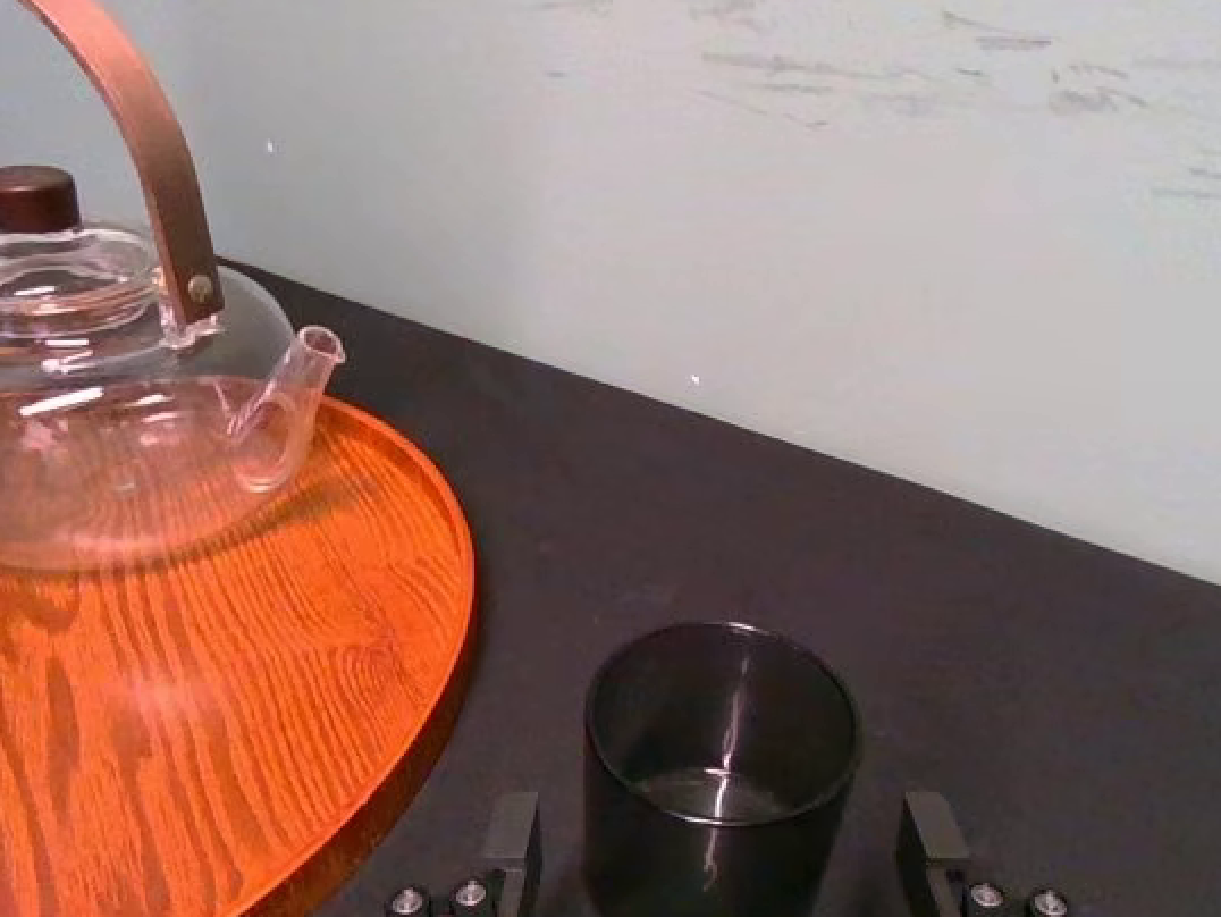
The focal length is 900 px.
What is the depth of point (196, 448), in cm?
30.3
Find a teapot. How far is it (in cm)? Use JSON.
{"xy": [144, 391], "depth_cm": 29.3}
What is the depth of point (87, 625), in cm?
29.8
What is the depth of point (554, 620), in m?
0.325
